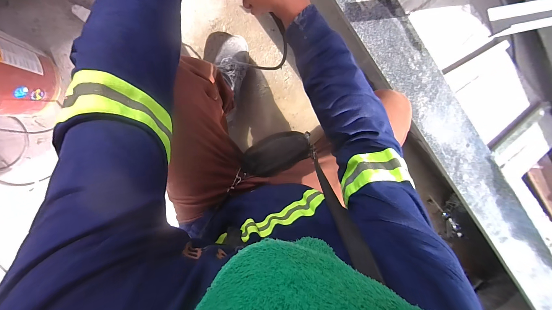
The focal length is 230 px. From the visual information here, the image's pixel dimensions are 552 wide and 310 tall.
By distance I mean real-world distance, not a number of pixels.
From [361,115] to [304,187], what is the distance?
18.0cm

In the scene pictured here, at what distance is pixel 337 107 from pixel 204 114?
0.227 metres

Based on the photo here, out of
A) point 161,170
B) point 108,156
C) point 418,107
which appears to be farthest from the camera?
point 418,107

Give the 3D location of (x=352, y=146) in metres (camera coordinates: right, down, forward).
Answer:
(0.116, -0.012, 0.352)

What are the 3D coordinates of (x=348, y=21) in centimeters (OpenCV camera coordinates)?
(18.9, -34.8, 60.2)

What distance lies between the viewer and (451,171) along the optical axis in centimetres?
67.0

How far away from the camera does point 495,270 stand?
0.832 meters

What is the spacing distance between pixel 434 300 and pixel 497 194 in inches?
27.05

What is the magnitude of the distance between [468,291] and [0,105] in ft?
3.736

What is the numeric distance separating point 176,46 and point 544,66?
1.041 m

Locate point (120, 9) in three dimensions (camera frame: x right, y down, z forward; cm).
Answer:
(-16.9, -15.9, 25.2)

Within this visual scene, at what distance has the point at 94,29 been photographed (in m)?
0.240

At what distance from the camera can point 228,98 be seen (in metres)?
0.693

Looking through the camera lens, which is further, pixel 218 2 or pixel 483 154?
pixel 218 2

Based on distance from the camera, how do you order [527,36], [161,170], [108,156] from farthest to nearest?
[527,36] → [161,170] → [108,156]

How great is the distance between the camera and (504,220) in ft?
2.327

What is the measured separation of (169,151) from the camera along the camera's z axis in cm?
27.2

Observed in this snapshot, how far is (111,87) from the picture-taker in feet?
0.734

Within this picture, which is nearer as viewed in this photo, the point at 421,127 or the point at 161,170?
the point at 161,170

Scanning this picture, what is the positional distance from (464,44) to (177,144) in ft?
2.693

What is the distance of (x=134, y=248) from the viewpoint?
17.9 cm

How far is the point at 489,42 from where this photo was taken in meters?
0.674

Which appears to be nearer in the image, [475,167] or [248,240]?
[248,240]
